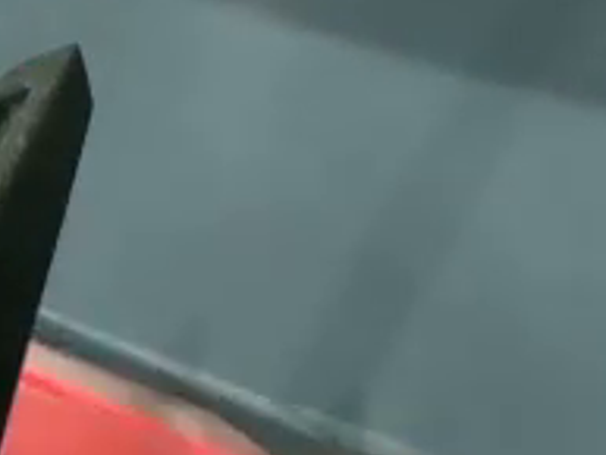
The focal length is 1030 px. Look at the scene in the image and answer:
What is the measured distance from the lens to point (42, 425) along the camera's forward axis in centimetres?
25.6

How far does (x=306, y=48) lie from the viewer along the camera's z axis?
311 millimetres

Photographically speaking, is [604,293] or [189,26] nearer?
[604,293]

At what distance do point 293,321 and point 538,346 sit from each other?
0.188 feet

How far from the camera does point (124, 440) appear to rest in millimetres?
247

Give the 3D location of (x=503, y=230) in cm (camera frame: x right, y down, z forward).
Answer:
(5.1, 0.0, 26.0)

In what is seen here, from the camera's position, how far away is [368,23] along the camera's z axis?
0.317 metres

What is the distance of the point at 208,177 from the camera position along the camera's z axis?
28.1cm

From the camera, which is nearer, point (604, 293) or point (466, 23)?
point (604, 293)

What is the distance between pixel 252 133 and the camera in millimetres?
290

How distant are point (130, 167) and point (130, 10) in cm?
6.8

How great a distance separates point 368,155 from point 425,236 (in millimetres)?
33

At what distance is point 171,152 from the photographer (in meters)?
0.288

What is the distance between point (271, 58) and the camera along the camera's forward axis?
0.309m

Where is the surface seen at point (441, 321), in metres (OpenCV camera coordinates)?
(0.033, 0.022, 0.244)

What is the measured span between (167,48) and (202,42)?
1.0 cm

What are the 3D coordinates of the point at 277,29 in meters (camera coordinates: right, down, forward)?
(-0.007, -0.062, 0.318)

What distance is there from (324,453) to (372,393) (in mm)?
16

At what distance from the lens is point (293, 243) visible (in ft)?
0.865

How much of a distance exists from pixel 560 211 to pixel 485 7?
8.6cm
